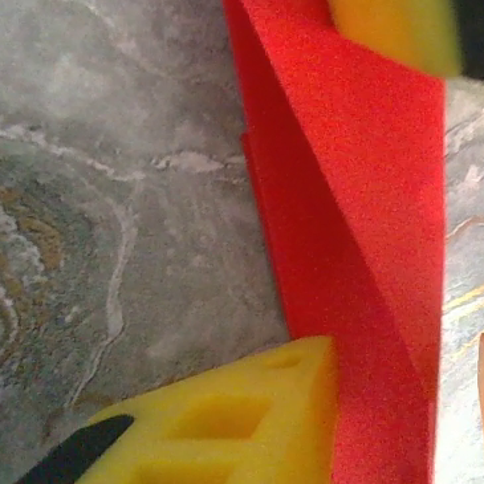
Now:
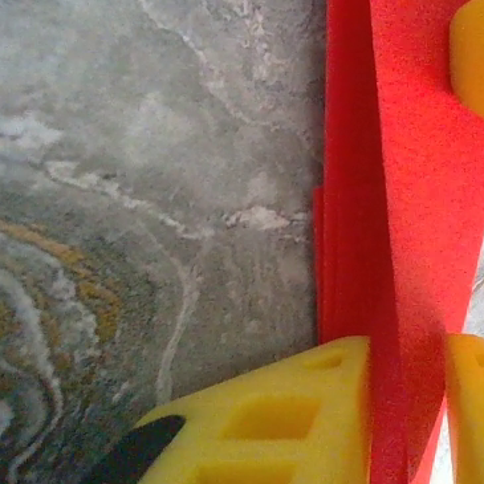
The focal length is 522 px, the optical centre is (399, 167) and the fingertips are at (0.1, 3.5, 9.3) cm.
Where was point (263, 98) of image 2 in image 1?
[178, 55]
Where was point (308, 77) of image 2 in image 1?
[223, 33]
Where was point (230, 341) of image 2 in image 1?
[176, 273]
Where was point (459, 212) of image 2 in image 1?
[404, 166]
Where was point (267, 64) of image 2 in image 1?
[177, 24]
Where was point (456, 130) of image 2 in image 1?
[370, 78]
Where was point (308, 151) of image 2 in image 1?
[234, 100]
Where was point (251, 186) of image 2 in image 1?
[177, 133]
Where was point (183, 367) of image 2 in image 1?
[131, 295]
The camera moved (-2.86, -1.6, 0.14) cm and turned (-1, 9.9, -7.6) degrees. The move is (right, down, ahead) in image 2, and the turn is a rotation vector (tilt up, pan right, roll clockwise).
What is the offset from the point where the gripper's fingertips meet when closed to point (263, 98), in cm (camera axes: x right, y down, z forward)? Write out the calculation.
Match in image 1: (178, 55)
Lens distortion: small
Without the rotation = (178, 55) rotated by (1, -9.9, 7.6) degrees = (81, -3)
Parallax in x = 81 - 263 = -182 px
Pixels from centre = 81 - 399 = -318 px
Depth = (focal length × move right - pixels from centre × move ahead) / parallax = (522 × (-2.86) - (-318) × 0.14) / (-182) = (-1492.92 - (-44.52)) / (-182) = -1448.4 / (-182) = 8.0 cm
Right of the camera = (x - centre x) × depth / focal length = (263 - 399) × 8.0 / 522 = -2.1 cm
Down from the camera = (y - centre y) × depth / focal length = (98 - 167) × 8.0 / 522 = -1.1 cm
Offset = (right, down, depth) - fingertips = (-2.1, -1.1, 8.0) - (0.1, 3.5, 9.3) = (-2.2, -4.6, -1.3) cm
Would closing now pinch that exact spot? no
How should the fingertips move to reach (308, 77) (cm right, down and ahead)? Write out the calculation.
Match in image 1: (223, 33)
Lens distortion: small
Without the rotation = (223, 33) rotated by (1, -9.9, 7.6) degrees = (137, -17)
Parallax in x = 137 - 308 = -171 px
Pixels from centre = 137 - 399 = -262 px
Depth = (focal length × move right - pixels from centre × move ahead) / parallax = (522 × (-2.86) - (-262) × 0.14) / (-171) = (-1492.92 - (-36.68)) / (-171) = -1456.24 / (-171) = 8.5 cm
Right of the camera = (x - centre x) × depth / focal length = (308 - 399) × 8.5 / 522 = -1.5 cm
Down from the camera = (y - centre y) × depth / focal length = (77 - 167) × 8.5 / 522 = -1.5 cm
Offset = (right, down, depth) - fingertips = (-1.5, -1.5, 8.5) - (0.1, 3.5, 9.3) = (-1.6, -5.0, -0.8) cm
Would closing now pinch that exact spot? no
